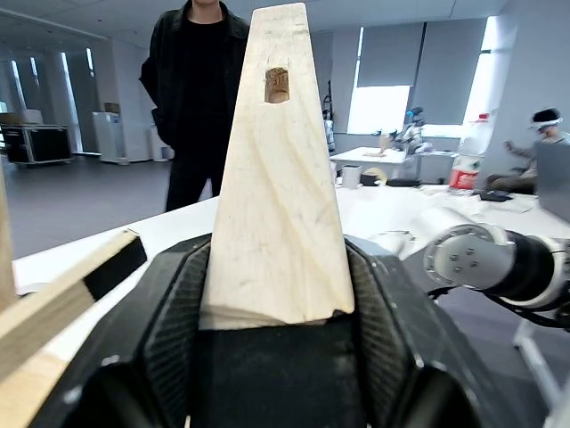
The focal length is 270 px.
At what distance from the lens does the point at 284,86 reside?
0.117 meters

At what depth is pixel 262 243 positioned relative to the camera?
0.267 ft

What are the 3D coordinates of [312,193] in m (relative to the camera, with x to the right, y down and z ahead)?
(0.009, -0.012, 0.090)

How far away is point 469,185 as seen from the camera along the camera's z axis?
0.975 metres

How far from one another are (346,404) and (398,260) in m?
0.037

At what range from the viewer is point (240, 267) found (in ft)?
0.257

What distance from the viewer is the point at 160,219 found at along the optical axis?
2.341ft

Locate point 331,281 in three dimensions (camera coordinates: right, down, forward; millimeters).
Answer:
(13, 15, 74)

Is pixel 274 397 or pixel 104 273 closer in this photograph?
pixel 274 397

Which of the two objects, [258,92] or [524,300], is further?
[524,300]

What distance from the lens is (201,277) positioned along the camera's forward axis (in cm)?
7.6

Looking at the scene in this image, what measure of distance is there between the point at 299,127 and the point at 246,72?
0.044m

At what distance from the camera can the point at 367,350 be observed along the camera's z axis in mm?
64

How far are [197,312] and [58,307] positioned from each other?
0.104 metres

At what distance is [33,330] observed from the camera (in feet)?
0.402

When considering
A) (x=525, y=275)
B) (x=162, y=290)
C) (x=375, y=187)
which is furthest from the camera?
(x=375, y=187)

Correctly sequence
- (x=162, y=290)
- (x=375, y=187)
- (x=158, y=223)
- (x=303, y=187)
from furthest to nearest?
(x=375, y=187) > (x=158, y=223) > (x=303, y=187) > (x=162, y=290)

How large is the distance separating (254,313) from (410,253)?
0.724ft

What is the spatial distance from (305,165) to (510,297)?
0.269 m

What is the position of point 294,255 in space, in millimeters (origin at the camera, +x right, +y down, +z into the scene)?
(3, 8, 79)

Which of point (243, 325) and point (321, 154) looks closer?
point (243, 325)

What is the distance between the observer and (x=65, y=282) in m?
0.133

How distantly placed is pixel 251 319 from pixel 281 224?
1.16 inches
